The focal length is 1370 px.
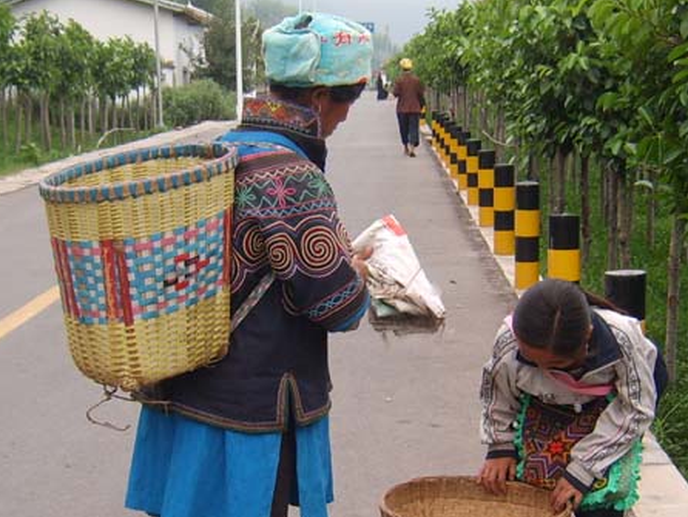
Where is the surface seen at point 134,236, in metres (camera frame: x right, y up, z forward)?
(-0.46, 0.05, 3.02)

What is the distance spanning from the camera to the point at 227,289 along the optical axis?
321 centimetres

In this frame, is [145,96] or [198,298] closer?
[198,298]

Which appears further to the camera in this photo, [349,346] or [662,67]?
[349,346]

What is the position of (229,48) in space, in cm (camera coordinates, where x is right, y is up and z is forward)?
(-564, 1025, 6737)

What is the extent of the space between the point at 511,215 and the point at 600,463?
892 cm

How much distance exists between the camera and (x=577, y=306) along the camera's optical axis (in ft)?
11.7

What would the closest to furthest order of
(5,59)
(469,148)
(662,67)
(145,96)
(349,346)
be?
(662,67) → (349,346) → (469,148) → (5,59) → (145,96)

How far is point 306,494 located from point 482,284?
26.7ft

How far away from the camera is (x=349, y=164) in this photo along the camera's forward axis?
1015 inches

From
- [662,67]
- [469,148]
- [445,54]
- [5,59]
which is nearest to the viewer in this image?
[662,67]

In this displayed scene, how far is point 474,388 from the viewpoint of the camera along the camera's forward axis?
7.75 metres

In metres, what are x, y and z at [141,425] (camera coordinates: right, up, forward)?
(-0.53, -0.43, 3.52)

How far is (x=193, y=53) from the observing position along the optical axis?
2815 inches

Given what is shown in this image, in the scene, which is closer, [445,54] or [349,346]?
[349,346]

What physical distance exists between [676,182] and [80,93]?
3773cm

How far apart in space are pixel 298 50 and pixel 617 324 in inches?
48.9

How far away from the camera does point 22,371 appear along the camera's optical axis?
26.9 feet

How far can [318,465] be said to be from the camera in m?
3.42

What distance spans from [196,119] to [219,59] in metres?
15.2

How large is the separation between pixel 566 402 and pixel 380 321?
725mm

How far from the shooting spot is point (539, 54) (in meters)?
10.8

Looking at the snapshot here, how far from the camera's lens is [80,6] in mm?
64125
